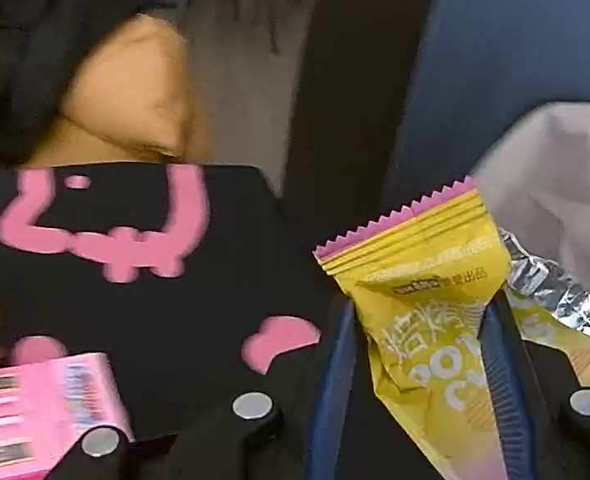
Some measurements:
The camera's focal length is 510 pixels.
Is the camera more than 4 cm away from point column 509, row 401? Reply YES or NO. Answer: YES
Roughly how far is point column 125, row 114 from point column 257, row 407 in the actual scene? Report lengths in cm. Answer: 53.7 cm
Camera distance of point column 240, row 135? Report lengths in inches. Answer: 67.2 in
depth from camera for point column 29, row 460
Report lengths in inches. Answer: 9.4 in
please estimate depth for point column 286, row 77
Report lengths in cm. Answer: 211.3 cm
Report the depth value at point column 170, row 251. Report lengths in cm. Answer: 45.6 cm
